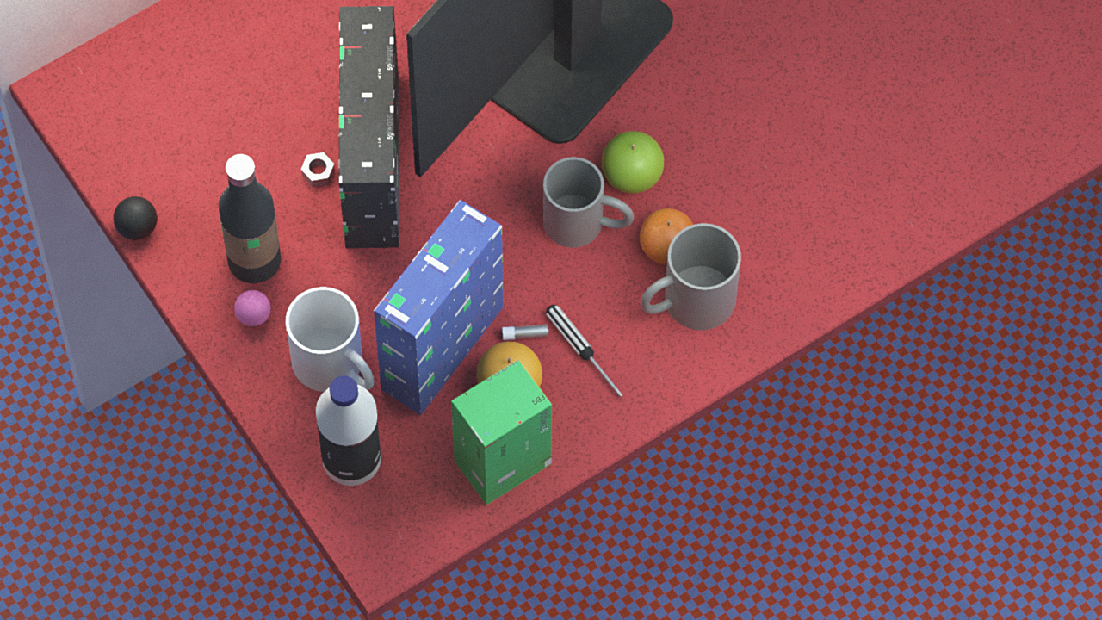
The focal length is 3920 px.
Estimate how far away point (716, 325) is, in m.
4.34
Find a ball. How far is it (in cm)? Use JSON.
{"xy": [135, 218], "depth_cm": 434.6}
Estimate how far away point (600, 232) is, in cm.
439.3
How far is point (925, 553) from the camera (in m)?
5.25
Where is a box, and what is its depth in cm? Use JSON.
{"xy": [368, 127], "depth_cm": 426.1}
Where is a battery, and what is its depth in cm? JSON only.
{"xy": [525, 331], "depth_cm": 432.7}
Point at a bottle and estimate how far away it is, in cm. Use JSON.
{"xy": [348, 432], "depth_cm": 413.9}
